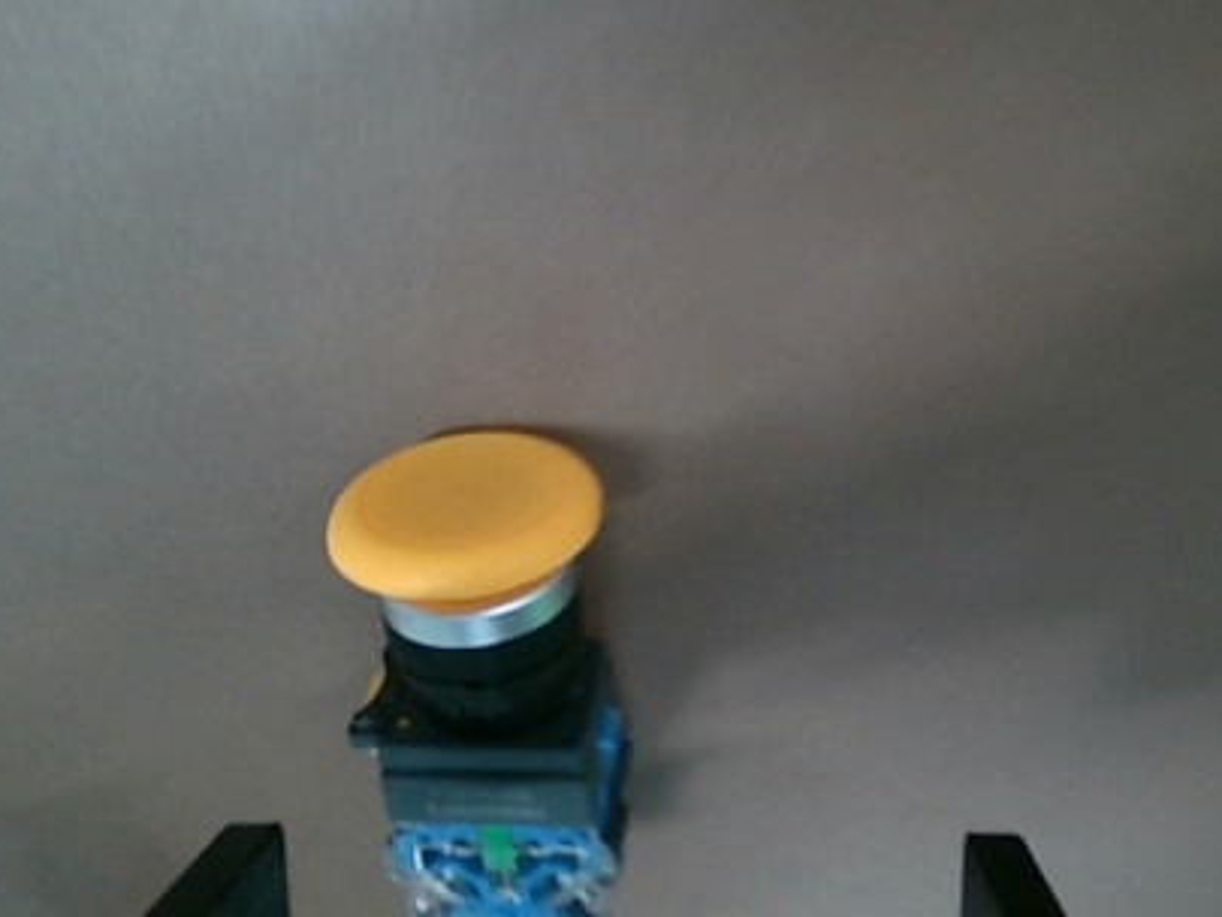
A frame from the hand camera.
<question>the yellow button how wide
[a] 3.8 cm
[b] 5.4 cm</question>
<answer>a</answer>
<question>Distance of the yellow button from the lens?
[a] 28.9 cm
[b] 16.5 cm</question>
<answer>b</answer>
